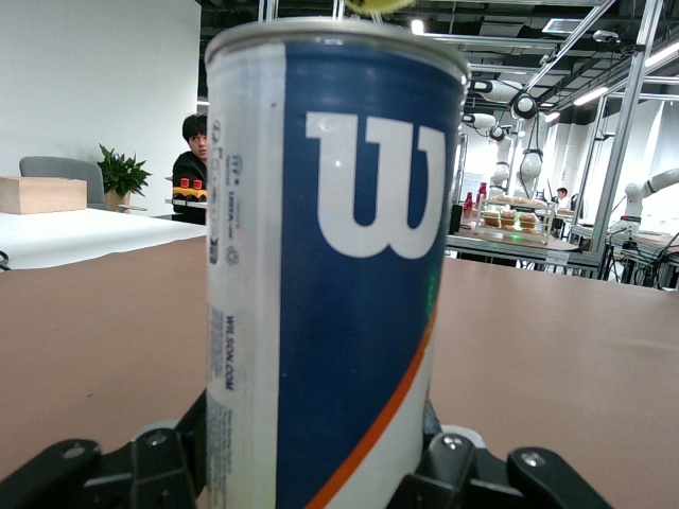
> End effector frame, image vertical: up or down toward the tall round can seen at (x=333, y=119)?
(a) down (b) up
b
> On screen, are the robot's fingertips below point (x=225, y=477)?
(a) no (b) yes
a
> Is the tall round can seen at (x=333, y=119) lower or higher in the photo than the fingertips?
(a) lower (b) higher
b
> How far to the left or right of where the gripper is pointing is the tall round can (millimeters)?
9 millimetres right.
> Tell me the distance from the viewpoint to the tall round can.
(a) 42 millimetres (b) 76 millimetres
b
